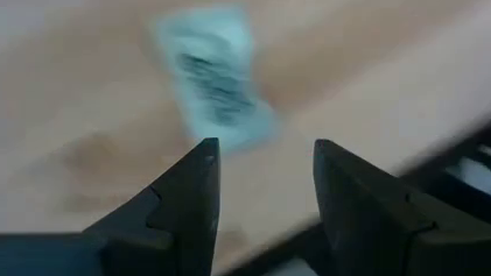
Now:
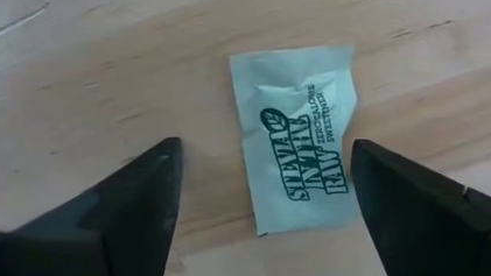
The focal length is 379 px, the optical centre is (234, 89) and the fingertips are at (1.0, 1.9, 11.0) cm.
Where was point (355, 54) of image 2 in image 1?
[241, 8]
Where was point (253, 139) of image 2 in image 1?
[183, 81]
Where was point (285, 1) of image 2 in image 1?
out of view
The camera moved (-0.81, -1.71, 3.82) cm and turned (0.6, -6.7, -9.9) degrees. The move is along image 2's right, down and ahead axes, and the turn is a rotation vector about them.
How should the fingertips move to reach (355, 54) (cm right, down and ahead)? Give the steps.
Match in image 1: (241, 8)
Lens distortion: small
With the camera's turn undone = (241, 8) rotated by (-0.6, 6.7, 9.9) degrees = (299, 18)
Disparity in x = 299 − 355 = -56 px
Pixels from centre = 299 − 234 = 65 px
Depth = (focal length × move right − pixels from centre × move ahead) / disparity = (379 × (-0.81) − 65 × 3.82) / (-56) = (-306.99 − 248.3) / (-56) = -555.29 / (-56) = 9.9 cm
Right of the camera = (x − centre x) × depth / focal length = (355 − 234) × 9.9 / 379 = 3.2 cm
Down from the camera = (y − centre y) × depth / focal length = (54 − 89) × 9.9 / 379 = -0.9 cm
From the fingertips = (right, down, depth) − fingertips = (3.2, -0.9, 9.9) − (1.0, 1.9, 11.0) = (2.2, -2.8, -1.1) cm
Between the fingers? no
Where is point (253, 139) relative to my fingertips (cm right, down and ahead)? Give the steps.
Match in image 1: (183, 81)
Lens distortion: small
With the camera's turn undone = (183, 81) rotated by (-0.6, 6.7, 9.9) degrees = (229, 80)
Disparity in y = 80 − 139 = -59 px
Pixels from centre = 80 − 89 = -9 px
Depth = (focal length × move down − pixels from centre × move ahead) / disparity = (379 × (-1.71) − (-9) × 3.82) / (-59) = (-648.09 − (-34.38)) / (-59) = -613.71 / (-59) = 10.4 cm
Right of the camera = (x − centre x) × depth / focal length = (253 − 234) × 10.4 / 379 = 0.5 cm
Down from the camera = (y − centre y) × depth / focal length = (139 − 89) × 10.4 / 379 = 1.4 cm
From the fingertips = (right, down, depth) − fingertips = (0.5, 1.4, 10.4) − (1.0, 1.9, 11.0) = (-0.5, -0.5, -0.6) cm
Between the fingers? yes
